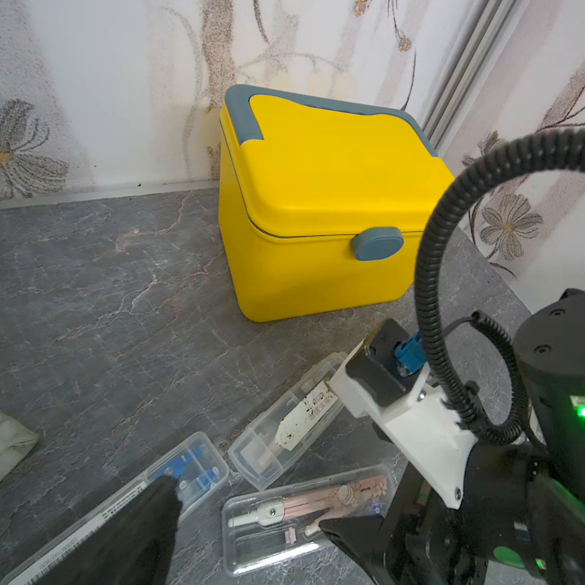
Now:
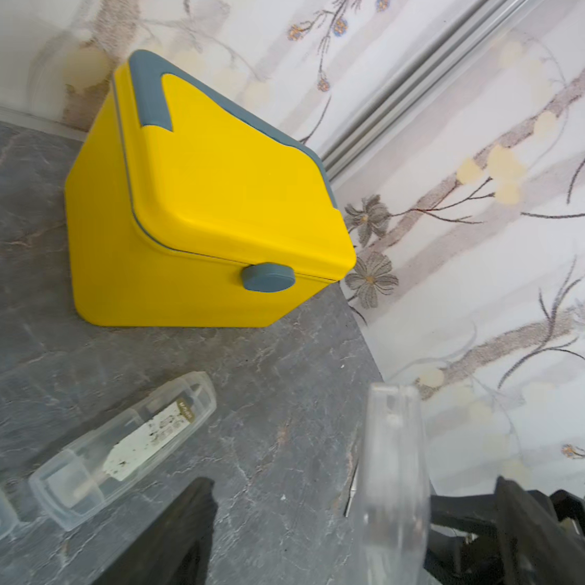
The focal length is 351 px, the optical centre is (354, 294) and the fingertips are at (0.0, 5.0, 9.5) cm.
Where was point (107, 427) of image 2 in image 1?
[275, 406]
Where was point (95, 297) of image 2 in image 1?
[249, 298]
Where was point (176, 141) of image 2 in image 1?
[268, 146]
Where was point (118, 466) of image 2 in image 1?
[286, 438]
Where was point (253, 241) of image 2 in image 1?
[353, 211]
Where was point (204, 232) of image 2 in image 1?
[306, 214]
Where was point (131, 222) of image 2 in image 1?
[249, 225]
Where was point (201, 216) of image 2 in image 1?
[301, 202]
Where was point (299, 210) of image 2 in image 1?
[394, 170]
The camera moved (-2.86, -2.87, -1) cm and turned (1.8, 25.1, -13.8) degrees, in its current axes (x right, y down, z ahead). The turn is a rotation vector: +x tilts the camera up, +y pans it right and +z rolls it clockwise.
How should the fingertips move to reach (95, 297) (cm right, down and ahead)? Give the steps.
In image 1: (249, 298)
Lens distortion: small
Corrected for the turn = (249, 298) rotated by (-1.8, -25.1, 13.8) degrees = (44, 257)
Disparity in x = 44 - 95 = -51 px
Pixels from centre = 44 - 354 = -310 px
Depth = (focal length · move right - pixels from centre · move ahead) / disparity = (351 · (-2.86) - (-310) · (-1)) / (-51) = (-1003.86 - 310) / (-51) = -1313.86 / (-51) = 25.8 cm
Right of the camera = (x - centre x) · depth / focal length = (95 - 354) · 25.8 / 351 = -19.0 cm
Down from the camera = (y - centre y) · depth / focal length = (297 - 294) · 25.8 / 351 = 0.2 cm
From the fingertips = (right, down, depth) - fingertips = (-19.0, 0.2, 25.8) - (0.0, 5.0, 9.5) = (-19.0, -4.8, 16.3) cm
Between the fingers? no
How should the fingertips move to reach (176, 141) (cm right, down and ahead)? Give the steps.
In image 1: (268, 146)
Lens distortion: small
Corrected for the turn = (268, 146) rotated by (-1.8, -25.1, 13.8) degrees = (126, 89)
Disparity in y = 89 - 141 = -52 px
Pixels from centre = 89 - 294 = -205 px
Depth = (focal length · move down - pixels from centre · move ahead) / disparity = (351 · (-2.87) - (-205) · (-1)) / (-52) = (-1007.37 - 205) / (-52) = -1212.37 / (-52) = 23.3 cm
Right of the camera ≈ -11.9 cm
Down from the camera ≈ -9.6 cm
From the fingertips = (right, down, depth) - fingertips = (-11.9, -9.6, 23.3) - (0.0, 5.0, 9.5) = (-11.9, -14.6, 13.8) cm
Between the fingers? no
